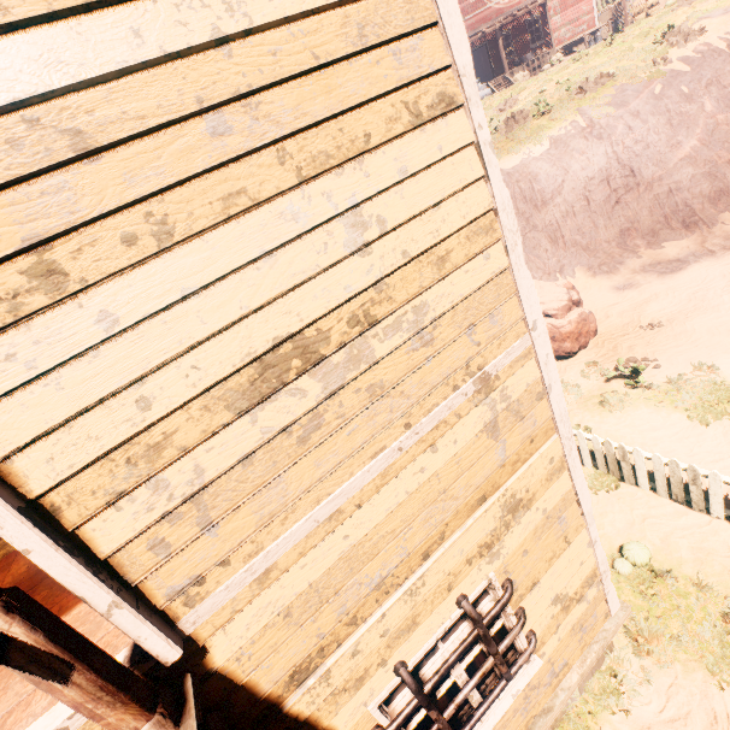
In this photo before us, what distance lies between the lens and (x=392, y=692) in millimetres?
3171

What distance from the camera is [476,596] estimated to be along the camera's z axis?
127 inches

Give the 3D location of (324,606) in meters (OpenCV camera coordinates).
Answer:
(-0.26, 1.58, 2.50)

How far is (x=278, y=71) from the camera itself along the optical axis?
185cm

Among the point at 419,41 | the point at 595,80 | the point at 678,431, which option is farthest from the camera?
the point at 595,80

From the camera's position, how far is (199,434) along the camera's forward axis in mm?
1950

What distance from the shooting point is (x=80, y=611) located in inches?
104

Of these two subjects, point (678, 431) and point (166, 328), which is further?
point (678, 431)

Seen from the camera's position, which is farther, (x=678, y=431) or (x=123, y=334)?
(x=678, y=431)

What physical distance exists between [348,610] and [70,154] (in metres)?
2.92

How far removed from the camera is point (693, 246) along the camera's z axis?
1290 cm

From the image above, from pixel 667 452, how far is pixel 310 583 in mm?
7692

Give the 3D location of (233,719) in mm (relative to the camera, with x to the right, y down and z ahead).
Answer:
(-801, 2160, 2319)

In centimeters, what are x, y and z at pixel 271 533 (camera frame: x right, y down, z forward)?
(-55, 99, 225)

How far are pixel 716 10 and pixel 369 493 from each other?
81.7 ft

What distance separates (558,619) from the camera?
4.02 m

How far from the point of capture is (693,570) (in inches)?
216

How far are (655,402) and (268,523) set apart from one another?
907cm

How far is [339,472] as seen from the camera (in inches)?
94.7

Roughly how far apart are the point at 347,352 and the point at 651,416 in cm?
842

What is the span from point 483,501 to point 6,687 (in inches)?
132

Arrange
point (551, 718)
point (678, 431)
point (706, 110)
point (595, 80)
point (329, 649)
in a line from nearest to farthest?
point (329, 649) → point (551, 718) → point (678, 431) → point (706, 110) → point (595, 80)

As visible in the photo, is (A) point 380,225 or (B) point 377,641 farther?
(B) point 377,641
